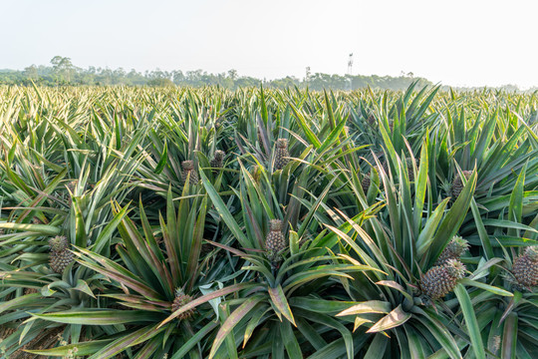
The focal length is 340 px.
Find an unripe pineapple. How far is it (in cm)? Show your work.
Pixel: (442, 279)
Opposite edges: (423, 293), (461, 263)
Apparent size = sqrt((461 - 423)**2 + (293 - 263)**2) = 48 px
True size ~ 17.0 cm
Depth = focal length * true size / apparent size = 340 * 17.0 / 48 = 120.4 cm
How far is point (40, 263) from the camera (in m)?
1.706
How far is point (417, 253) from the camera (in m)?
1.356
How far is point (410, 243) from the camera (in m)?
1.349
